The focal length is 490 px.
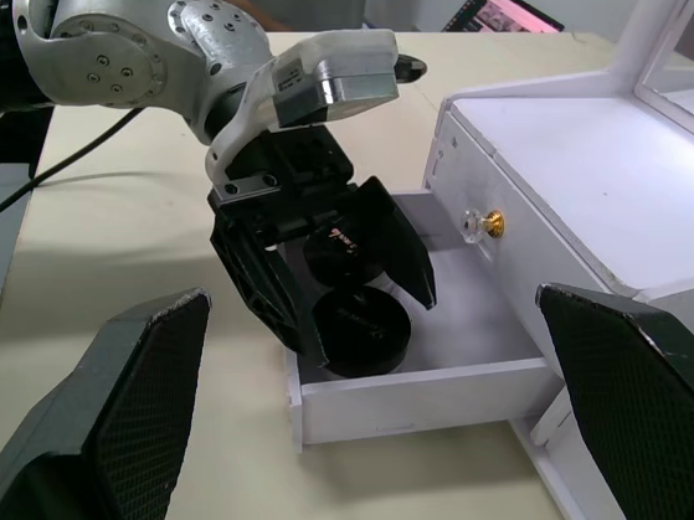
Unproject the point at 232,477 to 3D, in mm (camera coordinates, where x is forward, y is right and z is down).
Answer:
(226, -53, 102)

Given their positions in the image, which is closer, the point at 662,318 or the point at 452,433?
the point at 662,318

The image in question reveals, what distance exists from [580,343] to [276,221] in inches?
5.88

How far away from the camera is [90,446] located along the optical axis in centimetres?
5.6

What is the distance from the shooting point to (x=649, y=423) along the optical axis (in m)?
0.071

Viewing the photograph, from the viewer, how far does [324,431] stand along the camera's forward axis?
0.234 m

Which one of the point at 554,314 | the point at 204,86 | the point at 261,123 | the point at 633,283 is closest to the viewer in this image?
the point at 554,314

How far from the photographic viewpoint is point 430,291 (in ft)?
0.792

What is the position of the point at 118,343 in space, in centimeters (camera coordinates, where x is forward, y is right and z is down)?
(7.1, -3.4, 1.2)

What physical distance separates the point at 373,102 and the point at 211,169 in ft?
0.302

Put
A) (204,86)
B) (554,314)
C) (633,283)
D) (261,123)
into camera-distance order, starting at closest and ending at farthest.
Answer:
(554,314) < (633,283) < (261,123) < (204,86)

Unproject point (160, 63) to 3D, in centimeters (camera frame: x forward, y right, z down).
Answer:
(23.4, -9.1, -9.6)

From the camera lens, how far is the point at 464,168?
260 millimetres

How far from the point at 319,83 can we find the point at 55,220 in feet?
0.877

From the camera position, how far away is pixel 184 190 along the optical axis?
38.0cm

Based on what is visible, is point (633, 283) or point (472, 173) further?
point (472, 173)

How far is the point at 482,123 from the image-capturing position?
0.255 m

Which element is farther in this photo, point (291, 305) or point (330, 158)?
point (330, 158)

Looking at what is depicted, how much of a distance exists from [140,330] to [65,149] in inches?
15.83

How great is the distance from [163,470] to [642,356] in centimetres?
7.5

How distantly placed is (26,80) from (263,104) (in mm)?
135

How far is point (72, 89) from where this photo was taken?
9.32 inches

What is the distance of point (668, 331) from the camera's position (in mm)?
74
